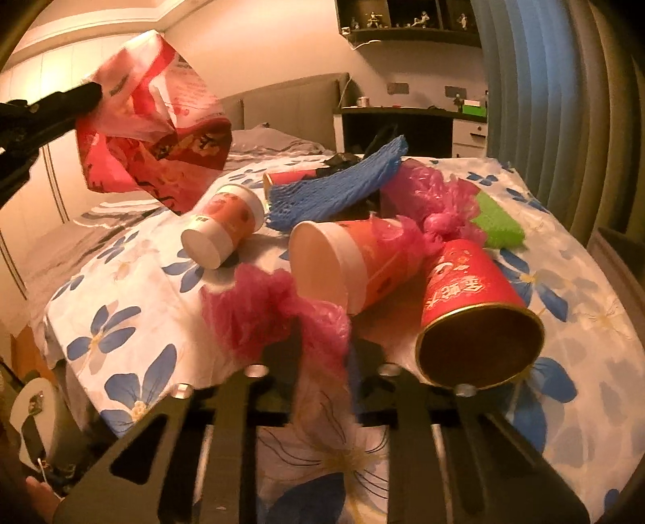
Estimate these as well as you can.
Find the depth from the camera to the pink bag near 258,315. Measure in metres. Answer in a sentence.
Seen from the camera, the pink bag near 258,315 lies at a depth of 0.13 metres.
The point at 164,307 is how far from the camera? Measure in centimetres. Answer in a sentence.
The distance between the lens and the point at 164,307 is 20 centimetres.
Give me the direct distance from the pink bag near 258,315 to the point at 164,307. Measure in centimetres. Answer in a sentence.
The actual distance between the pink bag near 258,315 and the point at 164,307 is close to 14 centimetres.
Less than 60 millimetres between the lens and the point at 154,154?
No.
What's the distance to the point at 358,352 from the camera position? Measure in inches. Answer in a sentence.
The point at 358,352 appears at a camera distance of 3 inches.
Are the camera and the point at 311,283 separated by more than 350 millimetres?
No.
